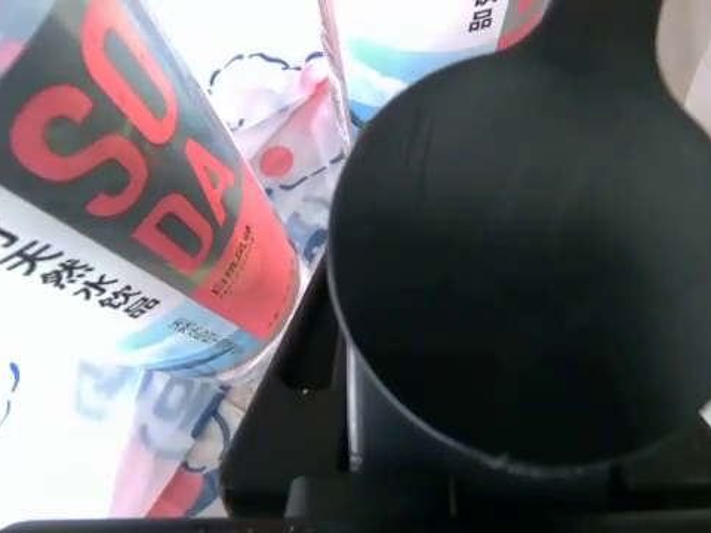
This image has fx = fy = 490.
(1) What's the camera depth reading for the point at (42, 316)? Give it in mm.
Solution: approx. 73 millimeters
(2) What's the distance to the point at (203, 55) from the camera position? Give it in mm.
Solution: approx. 188 millimeters
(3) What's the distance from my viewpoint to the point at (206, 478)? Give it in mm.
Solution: approx. 169 millimeters
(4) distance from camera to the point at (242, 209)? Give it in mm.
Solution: approx. 93 millimeters
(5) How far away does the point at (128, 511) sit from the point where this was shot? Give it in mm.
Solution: approx. 163 millimeters
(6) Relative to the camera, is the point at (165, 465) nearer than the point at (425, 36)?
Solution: no
